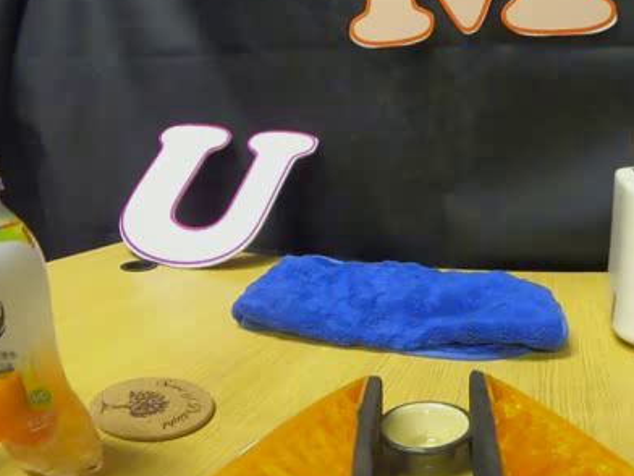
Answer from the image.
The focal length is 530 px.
What's the camera's distance to the point at (x=81, y=387)?
A. 56.5cm B. 39.4cm C. 80.8cm
B
The point at (x=236, y=444) closer than the blue towel near (x=401, y=305)?
A. Yes B. No
A
The point at (x=568, y=60) and the point at (x=486, y=433): distance?
A. 64.5cm B. 116.2cm
A
In terms of depth, which comes first from the camera: the point at (x=486, y=433) or the point at (x=568, y=60)?
A. the point at (x=486, y=433) B. the point at (x=568, y=60)
A
What is the distance between the blue towel near (x=401, y=305) and the point at (x=81, y=387), measured point to point?
A. 17.4cm B. 5.1cm C. 32.1cm D. 9.4cm
C
distance from camera to the point at (x=304, y=172)?
A. 136.3cm B. 51.3cm C. 83.6cm
C
How long would a straight line from the point at (x=236, y=444) to the point at (x=71, y=109) be?
A. 28.7cm B. 15.9cm C. 51.7cm D. 93.2cm
D
Where along the depth axis is the point at (x=290, y=196), counting from the camera?
A. 46.6cm B. 86.2cm
B
